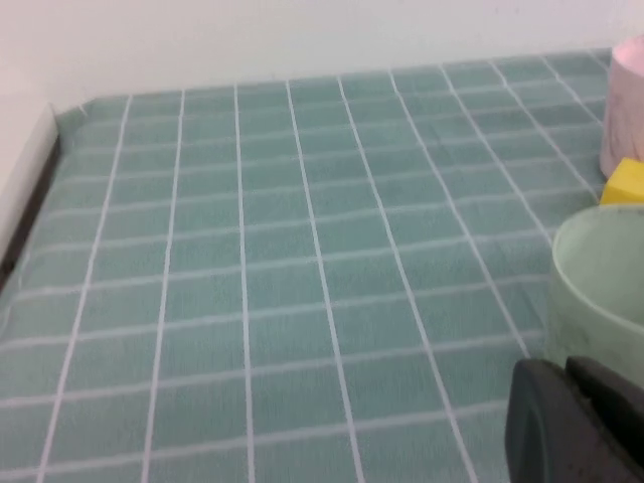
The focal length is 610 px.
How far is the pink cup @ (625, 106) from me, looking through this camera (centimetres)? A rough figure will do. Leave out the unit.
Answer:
39
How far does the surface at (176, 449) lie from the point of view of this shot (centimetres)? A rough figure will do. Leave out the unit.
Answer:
29
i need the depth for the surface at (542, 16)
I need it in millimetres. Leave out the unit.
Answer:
599
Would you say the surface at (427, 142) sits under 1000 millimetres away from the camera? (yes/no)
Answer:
Yes
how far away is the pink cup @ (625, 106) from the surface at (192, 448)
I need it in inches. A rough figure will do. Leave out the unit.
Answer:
13
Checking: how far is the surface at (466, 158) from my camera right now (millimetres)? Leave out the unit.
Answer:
478
